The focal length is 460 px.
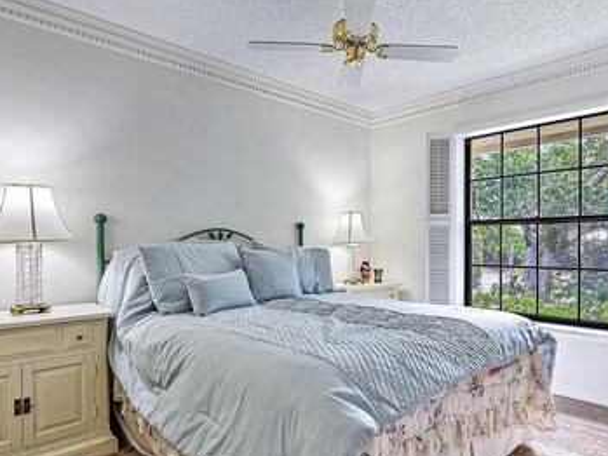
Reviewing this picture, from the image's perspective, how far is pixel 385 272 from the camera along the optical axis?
15.2 feet

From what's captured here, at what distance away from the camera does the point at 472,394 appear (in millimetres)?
1943

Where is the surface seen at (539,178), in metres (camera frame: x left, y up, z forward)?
(-1.99, 0.42, 3.60)

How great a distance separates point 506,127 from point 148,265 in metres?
3.00

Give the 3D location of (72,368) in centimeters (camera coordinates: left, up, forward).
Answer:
(120, -76, 261)

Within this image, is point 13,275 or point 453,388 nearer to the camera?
point 453,388

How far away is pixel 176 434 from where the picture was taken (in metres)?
1.90

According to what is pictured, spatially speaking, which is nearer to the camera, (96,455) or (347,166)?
(96,455)

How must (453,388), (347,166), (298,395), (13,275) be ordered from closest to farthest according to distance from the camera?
(298,395)
(453,388)
(13,275)
(347,166)

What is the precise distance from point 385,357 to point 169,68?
2.80 m

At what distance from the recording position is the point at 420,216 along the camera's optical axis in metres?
4.31

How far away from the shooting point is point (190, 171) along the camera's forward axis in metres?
3.62

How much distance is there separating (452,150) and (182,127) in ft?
7.49

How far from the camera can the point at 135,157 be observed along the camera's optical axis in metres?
3.36

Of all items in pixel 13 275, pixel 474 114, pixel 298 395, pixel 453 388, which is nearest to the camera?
pixel 298 395

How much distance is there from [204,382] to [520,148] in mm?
3242

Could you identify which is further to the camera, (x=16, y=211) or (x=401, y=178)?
(x=401, y=178)

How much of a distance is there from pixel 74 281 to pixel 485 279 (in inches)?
126

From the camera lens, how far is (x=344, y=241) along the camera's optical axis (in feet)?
14.2

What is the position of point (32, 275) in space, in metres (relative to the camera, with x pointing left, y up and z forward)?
(1.51, -0.29, 2.87)

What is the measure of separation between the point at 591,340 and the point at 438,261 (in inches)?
56.6

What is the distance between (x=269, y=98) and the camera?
13.4 ft

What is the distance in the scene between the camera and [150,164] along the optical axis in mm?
3427
